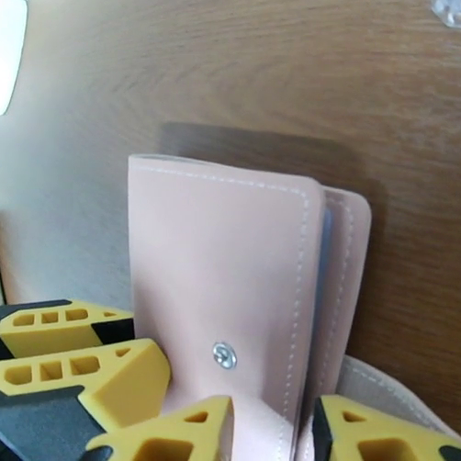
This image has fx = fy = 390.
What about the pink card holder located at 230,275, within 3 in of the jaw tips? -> yes
